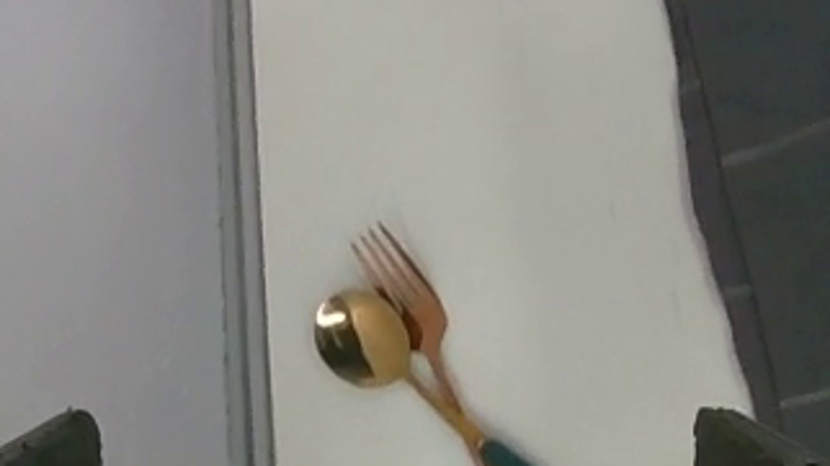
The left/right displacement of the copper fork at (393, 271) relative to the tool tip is 0.4 cm left.
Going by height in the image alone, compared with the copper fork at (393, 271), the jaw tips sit lower.
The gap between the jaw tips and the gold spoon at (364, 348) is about 28.3 cm.
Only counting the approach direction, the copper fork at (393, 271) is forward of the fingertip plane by 22.4 cm.
